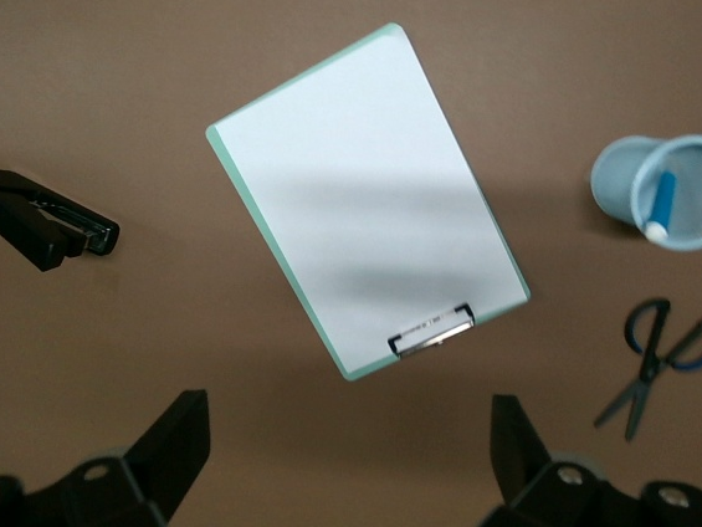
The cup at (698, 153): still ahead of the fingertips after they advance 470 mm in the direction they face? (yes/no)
No.
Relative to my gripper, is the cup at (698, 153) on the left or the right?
Right.
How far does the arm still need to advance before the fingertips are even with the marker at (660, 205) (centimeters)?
23.0 cm.
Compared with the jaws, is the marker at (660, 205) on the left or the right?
Right.
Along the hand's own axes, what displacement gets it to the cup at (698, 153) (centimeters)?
Right by 27.6 cm, up by 9.6 cm, forward by 24.6 cm.
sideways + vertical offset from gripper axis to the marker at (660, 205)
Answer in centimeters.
Right by 23.6 cm, up by 5.4 cm.
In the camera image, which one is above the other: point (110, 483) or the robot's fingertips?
The robot's fingertips.
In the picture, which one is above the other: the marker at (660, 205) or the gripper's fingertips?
The marker at (660, 205).
